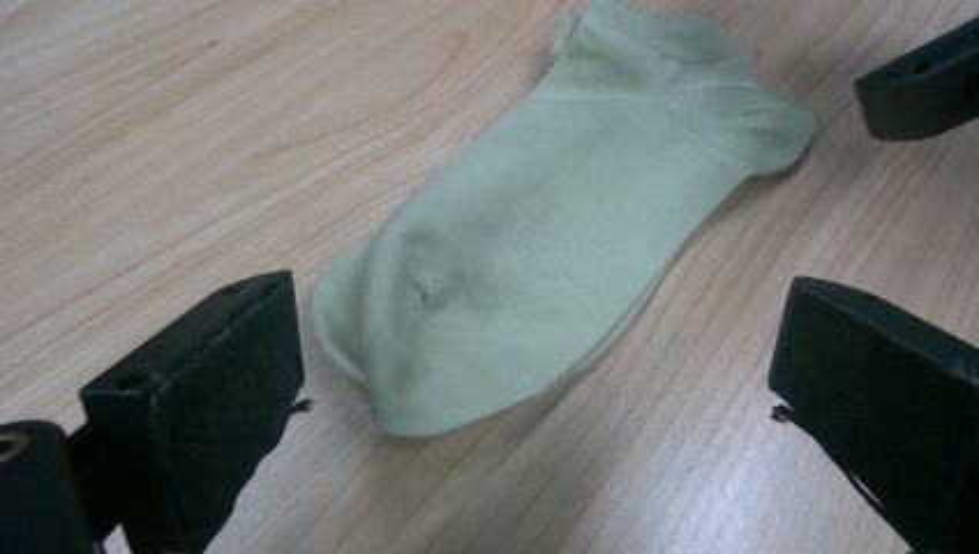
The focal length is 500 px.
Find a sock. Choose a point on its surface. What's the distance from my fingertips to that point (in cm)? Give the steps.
Where the fingertips would meet: pixel (532, 310), depth ≈ 11.4 cm
Sock: pixel (495, 287), depth ≈ 14.2 cm
Forward = object depth - fingertip depth = 14.2 - 11.4 = 2.8 cm
Right of the fingertips ≈ -0.8 cm
Down from the fingertips ≈ -0.5 cm
Total distance = √(forward² + right² + down²) = √(2.8² + (-0.8)² + (-0.5)²) = 3.0 cm
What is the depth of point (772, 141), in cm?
18.0
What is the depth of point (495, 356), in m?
0.134
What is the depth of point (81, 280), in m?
0.143
